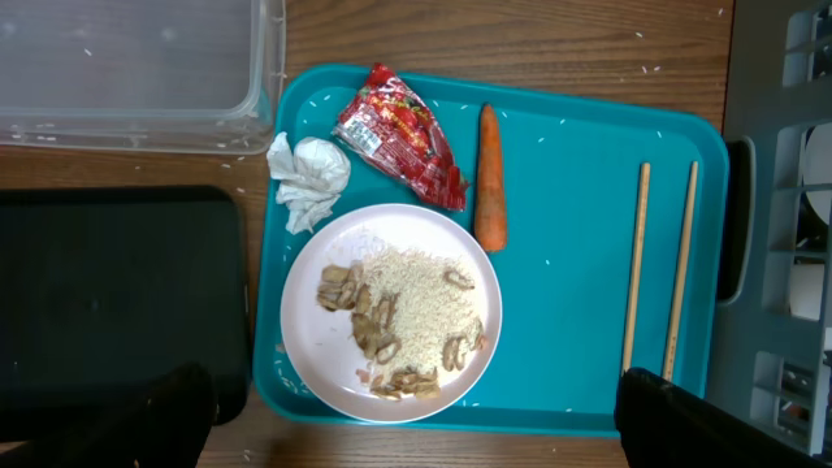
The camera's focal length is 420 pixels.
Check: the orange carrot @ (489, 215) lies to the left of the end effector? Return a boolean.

False

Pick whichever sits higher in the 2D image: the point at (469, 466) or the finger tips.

The finger tips.

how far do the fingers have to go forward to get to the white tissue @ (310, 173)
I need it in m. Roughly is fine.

0.25 m.

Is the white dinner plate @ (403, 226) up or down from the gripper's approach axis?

Down.

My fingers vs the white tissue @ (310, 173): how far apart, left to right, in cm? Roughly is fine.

Left 8 cm.

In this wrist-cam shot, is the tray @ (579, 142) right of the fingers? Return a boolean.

True

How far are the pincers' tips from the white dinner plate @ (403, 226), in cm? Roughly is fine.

27 cm.

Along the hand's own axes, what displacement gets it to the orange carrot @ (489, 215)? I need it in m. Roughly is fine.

Right 0.06 m, down 0.07 m, forward 0.26 m.

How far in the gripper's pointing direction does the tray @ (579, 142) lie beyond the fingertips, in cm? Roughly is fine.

32 cm.

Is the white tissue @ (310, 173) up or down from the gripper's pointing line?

Down.

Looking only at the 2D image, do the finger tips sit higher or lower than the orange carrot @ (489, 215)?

Lower.

